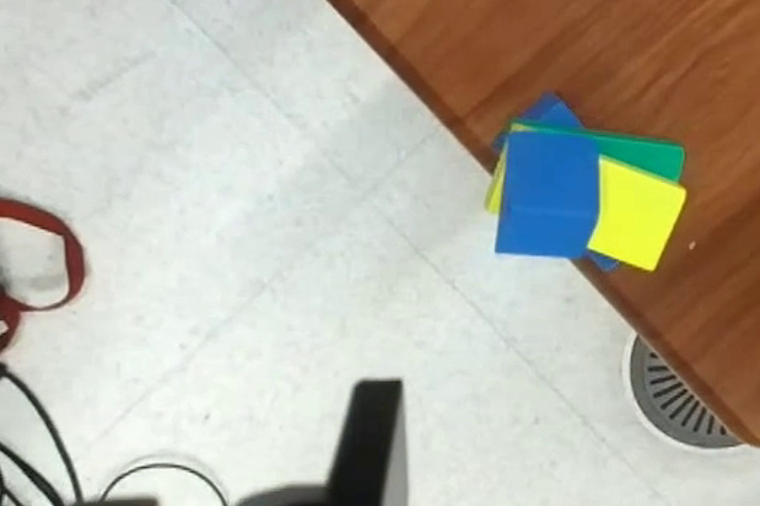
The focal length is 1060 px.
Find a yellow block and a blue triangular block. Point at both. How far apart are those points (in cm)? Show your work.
Yellow block: pixel (640, 213), depth ≈ 33.9 cm
Blue triangular block: pixel (548, 192), depth ≈ 33.1 cm
Gap across the image ≈ 3.0 cm
Depth gap = 33.9 − 33.1 = 0.8 cm
Distance = √(gap across the image² + depth gap²) = √(3.0² + 0.8²) = 3.1 cm
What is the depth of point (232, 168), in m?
1.154
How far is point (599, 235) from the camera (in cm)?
33.9
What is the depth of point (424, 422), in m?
1.282
